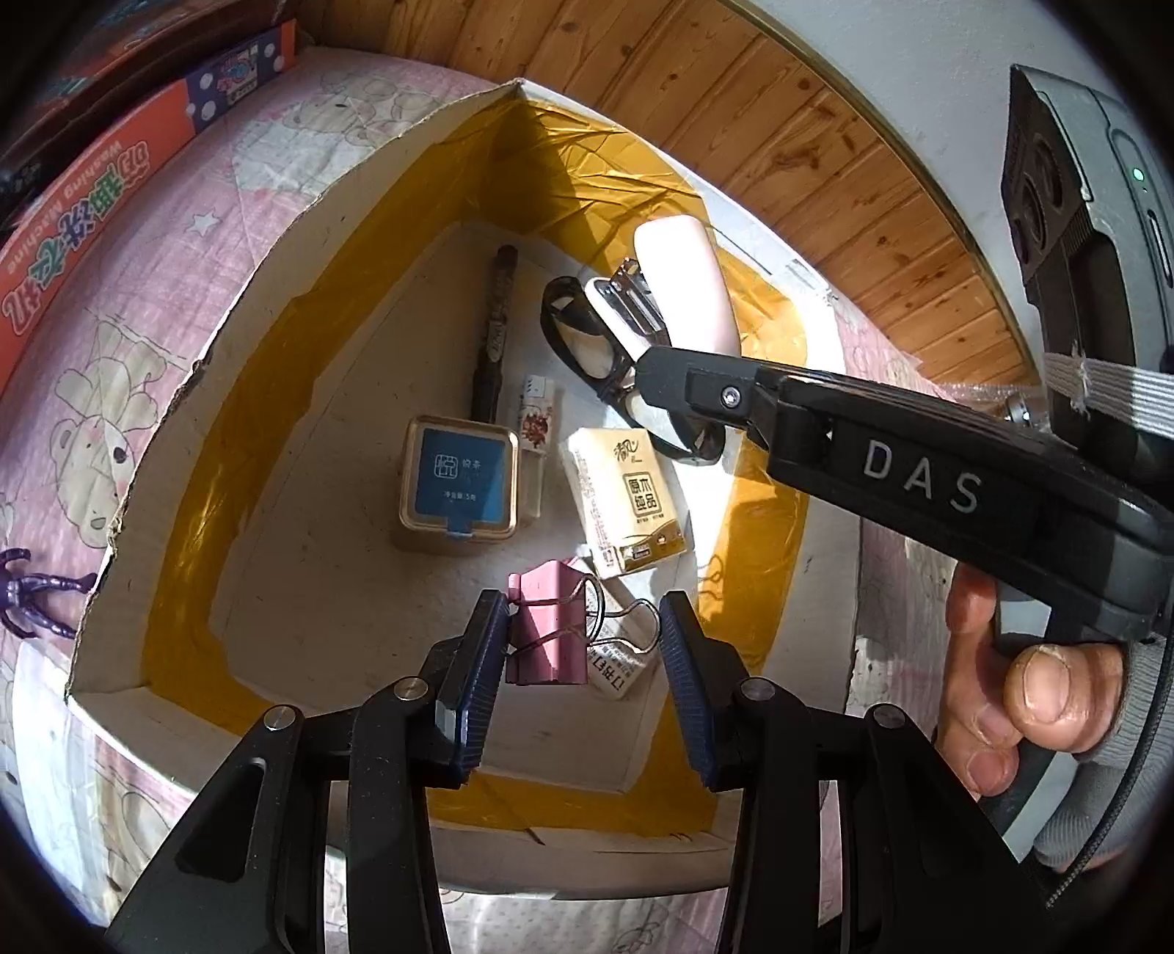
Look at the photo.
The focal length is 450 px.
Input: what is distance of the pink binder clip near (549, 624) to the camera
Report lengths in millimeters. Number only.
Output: 108
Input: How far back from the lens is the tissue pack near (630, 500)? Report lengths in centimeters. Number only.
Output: 22.3
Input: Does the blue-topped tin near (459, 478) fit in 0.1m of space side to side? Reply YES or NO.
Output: YES
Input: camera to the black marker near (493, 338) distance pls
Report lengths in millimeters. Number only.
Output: 238
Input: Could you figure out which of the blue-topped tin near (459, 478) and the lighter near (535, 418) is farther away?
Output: lighter
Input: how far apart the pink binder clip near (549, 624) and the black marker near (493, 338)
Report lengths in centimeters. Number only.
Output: 17.9
